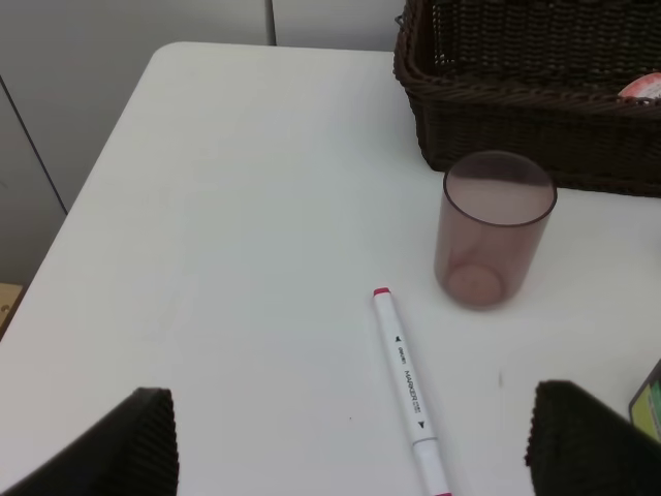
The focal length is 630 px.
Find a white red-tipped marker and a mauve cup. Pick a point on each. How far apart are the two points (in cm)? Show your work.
White red-tipped marker: pixel (409, 385), depth ≈ 35.9 cm
Mauve cup: pixel (494, 230), depth ≈ 34.3 cm
Difference across the image ≈ 9.8 cm
Depth difference = 35.9 - 34.3 = 1.6 cm
Straight-line distance = √(difference across the image² + depth difference²) = √(9.8² + 1.6²) = 9.9 cm
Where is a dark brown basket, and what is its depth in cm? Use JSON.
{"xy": [515, 92], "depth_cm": 41.2}
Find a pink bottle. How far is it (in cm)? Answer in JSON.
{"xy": [642, 86], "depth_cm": 49.5}
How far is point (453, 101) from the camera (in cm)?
41.7
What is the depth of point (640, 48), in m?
0.553
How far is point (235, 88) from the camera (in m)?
0.570
